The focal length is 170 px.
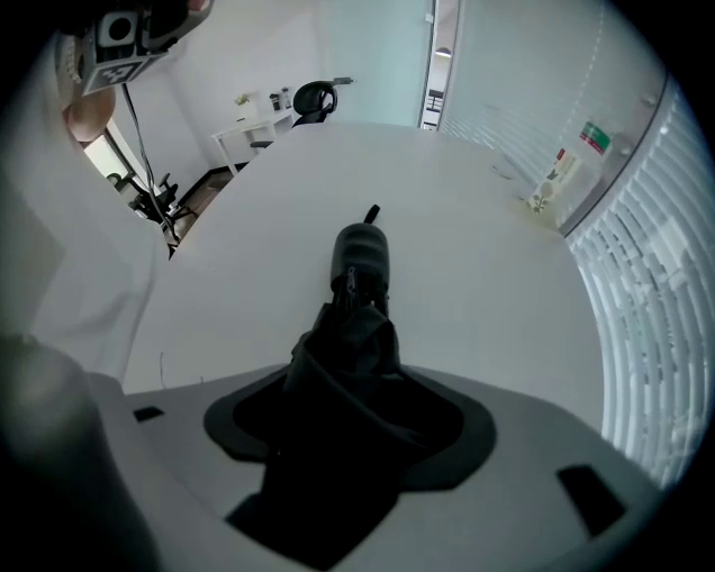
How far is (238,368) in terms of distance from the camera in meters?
0.11

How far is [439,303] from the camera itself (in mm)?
133

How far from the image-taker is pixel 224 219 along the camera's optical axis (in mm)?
190

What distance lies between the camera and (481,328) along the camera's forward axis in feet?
0.40

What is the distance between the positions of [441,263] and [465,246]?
1.64 inches

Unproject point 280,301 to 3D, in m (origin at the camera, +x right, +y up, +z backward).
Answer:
(-0.066, -0.014, -0.138)

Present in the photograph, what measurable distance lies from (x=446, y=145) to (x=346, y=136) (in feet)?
0.73

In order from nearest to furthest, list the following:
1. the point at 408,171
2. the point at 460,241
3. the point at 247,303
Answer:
the point at 247,303, the point at 460,241, the point at 408,171

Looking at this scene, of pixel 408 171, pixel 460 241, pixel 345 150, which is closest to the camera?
pixel 460 241

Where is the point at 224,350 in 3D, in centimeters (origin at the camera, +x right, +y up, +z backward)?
(-11.4, -5.5, -11.9)

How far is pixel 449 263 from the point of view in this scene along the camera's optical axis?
150 mm

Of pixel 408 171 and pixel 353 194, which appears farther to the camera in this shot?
pixel 408 171

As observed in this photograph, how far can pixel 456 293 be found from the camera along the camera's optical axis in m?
0.14

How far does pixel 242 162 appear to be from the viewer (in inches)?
64.77

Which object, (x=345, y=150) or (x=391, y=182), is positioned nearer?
(x=391, y=182)

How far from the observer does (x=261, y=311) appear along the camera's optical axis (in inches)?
5.27

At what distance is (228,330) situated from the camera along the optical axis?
126mm

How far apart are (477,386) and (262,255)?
236 mm

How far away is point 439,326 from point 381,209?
0.453 ft

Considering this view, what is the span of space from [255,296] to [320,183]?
0.17m

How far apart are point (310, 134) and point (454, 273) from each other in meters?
0.44

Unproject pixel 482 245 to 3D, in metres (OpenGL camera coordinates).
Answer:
(0.139, 0.045, -0.160)

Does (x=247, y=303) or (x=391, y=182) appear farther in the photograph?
(x=391, y=182)
